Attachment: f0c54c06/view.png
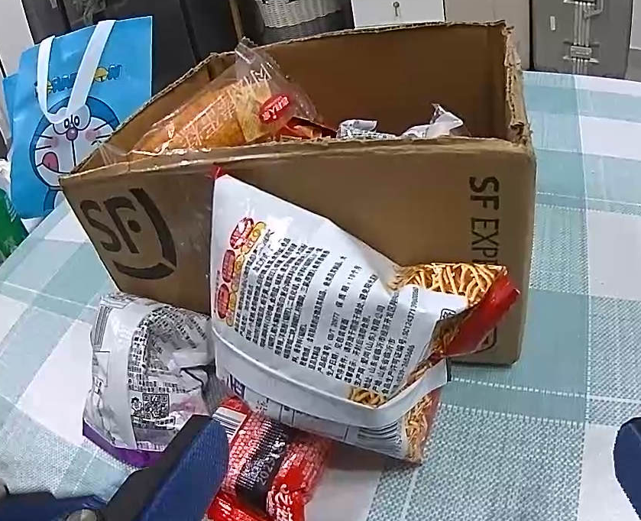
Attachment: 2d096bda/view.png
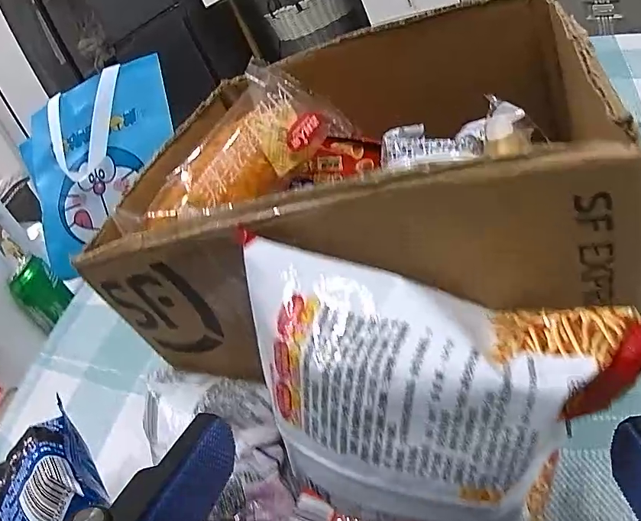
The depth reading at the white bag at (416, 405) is 4.2 inches.
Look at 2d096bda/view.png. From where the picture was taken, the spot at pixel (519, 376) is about 3.8 inches away.
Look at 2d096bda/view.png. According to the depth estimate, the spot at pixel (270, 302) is 5.1 inches from the camera.
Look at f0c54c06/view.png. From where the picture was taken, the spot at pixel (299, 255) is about 6.1 inches away.
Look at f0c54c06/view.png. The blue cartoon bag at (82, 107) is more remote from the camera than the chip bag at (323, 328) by 19.6 inches.
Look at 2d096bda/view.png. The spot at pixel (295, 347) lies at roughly 4.8 inches from the camera.
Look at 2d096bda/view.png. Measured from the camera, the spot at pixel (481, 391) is 3.9 inches away.
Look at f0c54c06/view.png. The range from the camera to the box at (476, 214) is 6.3 inches.
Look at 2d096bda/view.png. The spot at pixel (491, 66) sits 10.0 inches from the camera.
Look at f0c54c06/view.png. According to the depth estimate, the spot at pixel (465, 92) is 11.9 inches from the camera.
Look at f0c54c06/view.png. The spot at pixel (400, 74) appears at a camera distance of 12.3 inches.
